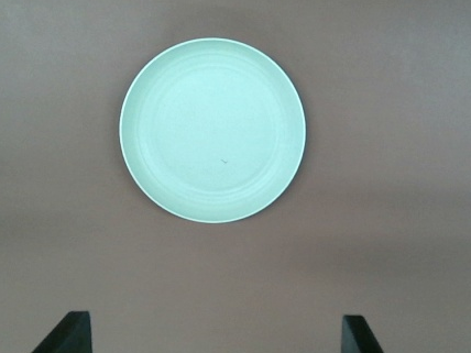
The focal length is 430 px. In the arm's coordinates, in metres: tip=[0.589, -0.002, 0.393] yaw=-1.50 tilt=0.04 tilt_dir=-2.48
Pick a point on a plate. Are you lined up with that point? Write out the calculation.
Plate: at (212, 128)
Where the gripper would land: (229, 168)
Gap right in the image ≈ -0.020 m
Gap up in the image ≈ 0.052 m
Image right, in the arm's axes = (cos(yaw), sin(yaw)) = (cos(-1.50), sin(-1.50)) = (0.071, -0.997)
Image up, in the arm's axes = (-sin(yaw), cos(yaw)) = (0.997, 0.071)
Move = gap right · image right + gap up · image up = -0.020 · (0.071, -0.997) + 0.052 · (0.997, 0.071) = (0.050, 0.024) m
Target = tip + move = (0.589, -0.002) + (0.050, 0.024) = (0.639, 0.022) m
Distance to move = √(0.050² + 0.024²) = 0.055 m
Lined up (within 0.02 m)? 0.055 ≥ 0.02, so no
